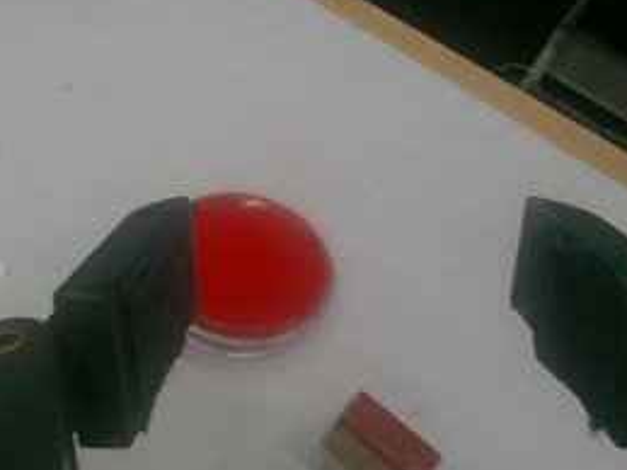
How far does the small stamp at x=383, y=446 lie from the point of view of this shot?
Around 0.175 m
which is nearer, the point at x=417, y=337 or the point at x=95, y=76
The point at x=417, y=337
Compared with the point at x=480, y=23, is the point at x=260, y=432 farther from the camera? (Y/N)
N
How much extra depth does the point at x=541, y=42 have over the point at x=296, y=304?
Around 1.333 m
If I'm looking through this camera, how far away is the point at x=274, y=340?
Around 0.205 m
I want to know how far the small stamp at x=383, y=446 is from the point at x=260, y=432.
Around 0.046 m
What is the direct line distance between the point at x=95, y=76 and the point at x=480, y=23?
Around 1.622 m
